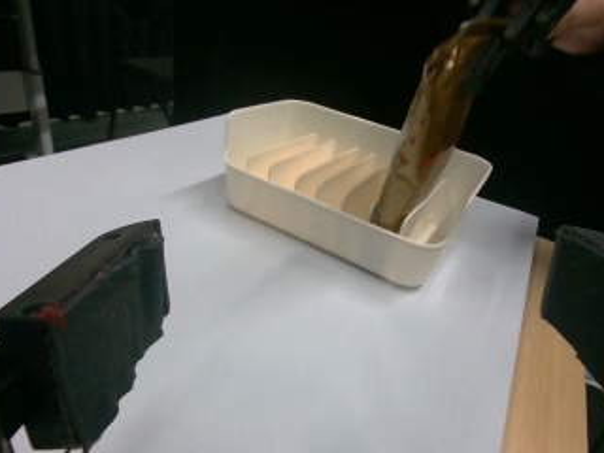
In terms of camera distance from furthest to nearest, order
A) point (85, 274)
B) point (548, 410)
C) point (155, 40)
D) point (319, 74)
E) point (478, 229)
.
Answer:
point (155, 40)
point (319, 74)
point (478, 229)
point (548, 410)
point (85, 274)

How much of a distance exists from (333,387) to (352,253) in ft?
0.43

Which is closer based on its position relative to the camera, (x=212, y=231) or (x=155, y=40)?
(x=212, y=231)

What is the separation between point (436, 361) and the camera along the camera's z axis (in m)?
0.28

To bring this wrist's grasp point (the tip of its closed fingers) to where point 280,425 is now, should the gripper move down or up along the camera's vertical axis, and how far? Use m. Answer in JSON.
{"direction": "down", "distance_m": 0.101}

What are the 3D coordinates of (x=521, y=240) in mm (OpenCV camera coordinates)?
(254, 16, 462)

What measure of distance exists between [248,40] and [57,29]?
50.68 inches

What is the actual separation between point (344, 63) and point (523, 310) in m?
0.84

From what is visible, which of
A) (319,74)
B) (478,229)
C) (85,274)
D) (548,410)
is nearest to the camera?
(85,274)

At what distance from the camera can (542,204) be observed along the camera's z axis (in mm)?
697

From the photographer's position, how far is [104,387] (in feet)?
0.24

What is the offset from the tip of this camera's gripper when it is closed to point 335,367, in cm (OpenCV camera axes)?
(0.7, 8.3, 14.8)

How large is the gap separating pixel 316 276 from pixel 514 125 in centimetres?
53.9

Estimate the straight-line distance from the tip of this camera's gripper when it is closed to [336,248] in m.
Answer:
0.25

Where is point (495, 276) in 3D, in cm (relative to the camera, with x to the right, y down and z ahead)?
(18.6, 4.8, 38.5)

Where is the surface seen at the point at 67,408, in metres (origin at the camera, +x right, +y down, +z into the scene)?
(-0.035, 0.028, 0.063)

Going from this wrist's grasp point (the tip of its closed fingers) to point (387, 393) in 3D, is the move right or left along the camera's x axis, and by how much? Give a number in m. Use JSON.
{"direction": "right", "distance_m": 0.038}

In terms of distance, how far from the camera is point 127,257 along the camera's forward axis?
8.0cm

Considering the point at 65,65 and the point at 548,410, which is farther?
the point at 65,65

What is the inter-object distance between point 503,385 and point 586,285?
0.747ft

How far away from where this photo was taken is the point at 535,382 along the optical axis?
30.0cm

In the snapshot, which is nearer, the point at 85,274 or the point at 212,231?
the point at 85,274

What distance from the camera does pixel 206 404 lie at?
22.4cm

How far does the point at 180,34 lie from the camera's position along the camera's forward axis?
141.7 cm

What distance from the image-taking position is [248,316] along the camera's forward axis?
11.35 inches

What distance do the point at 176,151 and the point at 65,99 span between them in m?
2.02

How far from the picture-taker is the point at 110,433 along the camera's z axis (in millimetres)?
203
